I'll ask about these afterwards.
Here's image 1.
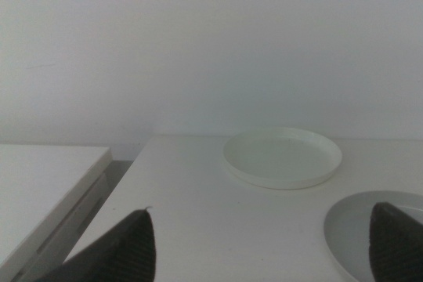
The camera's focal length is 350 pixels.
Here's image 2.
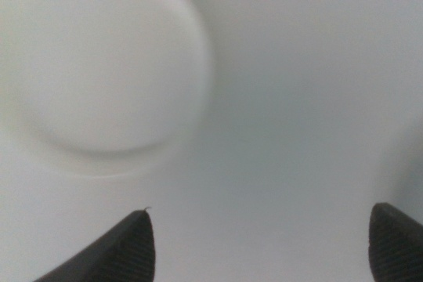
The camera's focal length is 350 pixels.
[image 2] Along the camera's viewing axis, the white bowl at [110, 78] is 12 inches out.
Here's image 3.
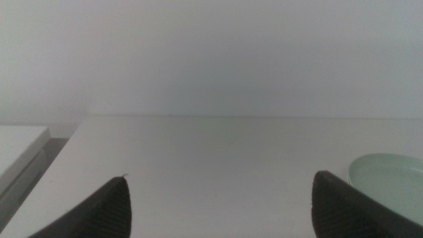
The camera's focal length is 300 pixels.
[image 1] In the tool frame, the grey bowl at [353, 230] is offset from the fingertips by 4 inches right, 7 inches down and 9 inches forward.
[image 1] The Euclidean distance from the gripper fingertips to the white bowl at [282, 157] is 18 inches.
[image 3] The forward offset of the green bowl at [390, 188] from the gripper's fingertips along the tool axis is 10 inches.
